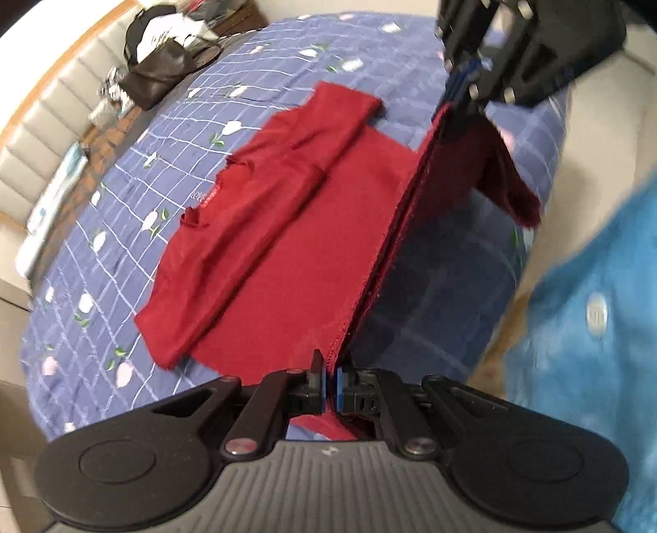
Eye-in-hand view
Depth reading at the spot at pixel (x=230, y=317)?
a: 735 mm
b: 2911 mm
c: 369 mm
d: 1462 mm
c
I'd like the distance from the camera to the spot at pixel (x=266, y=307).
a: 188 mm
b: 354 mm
b
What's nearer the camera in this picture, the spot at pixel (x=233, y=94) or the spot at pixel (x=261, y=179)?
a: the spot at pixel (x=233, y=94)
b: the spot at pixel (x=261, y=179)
b
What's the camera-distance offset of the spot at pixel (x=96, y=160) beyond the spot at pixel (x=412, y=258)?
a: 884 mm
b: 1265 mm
a
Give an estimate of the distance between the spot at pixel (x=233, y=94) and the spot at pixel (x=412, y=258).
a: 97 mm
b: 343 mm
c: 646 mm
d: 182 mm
c
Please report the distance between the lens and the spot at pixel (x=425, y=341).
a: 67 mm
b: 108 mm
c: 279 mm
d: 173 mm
c
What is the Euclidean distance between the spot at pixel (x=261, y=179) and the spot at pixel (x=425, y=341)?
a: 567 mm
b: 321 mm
b
